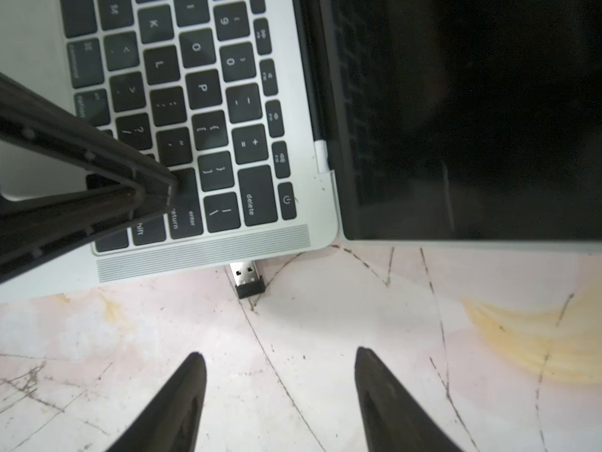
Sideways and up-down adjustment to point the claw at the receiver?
Left: 1.7 cm / up: 0.6 cm

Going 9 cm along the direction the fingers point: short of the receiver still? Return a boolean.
False

